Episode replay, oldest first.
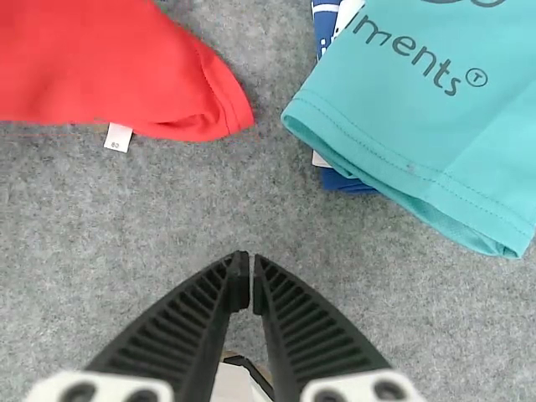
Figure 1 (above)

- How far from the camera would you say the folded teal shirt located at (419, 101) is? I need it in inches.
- 7.7 inches.
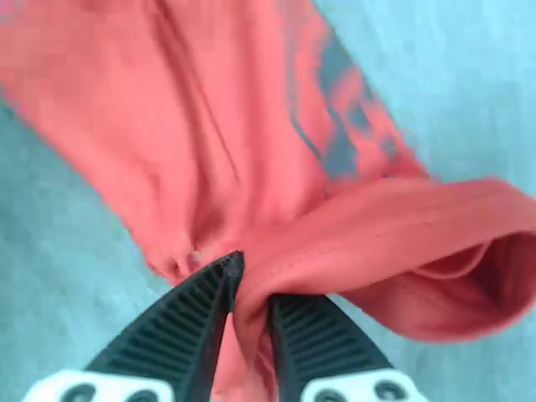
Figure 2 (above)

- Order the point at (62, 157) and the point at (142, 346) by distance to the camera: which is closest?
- The point at (142, 346).
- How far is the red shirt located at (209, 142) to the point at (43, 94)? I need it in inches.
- 3.3 inches.
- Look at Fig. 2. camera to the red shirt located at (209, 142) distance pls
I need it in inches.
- 7.6 inches.
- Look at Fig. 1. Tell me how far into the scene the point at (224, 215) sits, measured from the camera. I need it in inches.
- 9.7 inches.
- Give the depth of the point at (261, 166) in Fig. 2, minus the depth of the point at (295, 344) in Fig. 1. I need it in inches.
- 4.1 inches.
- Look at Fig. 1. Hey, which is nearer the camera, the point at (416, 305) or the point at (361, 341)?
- The point at (361, 341).
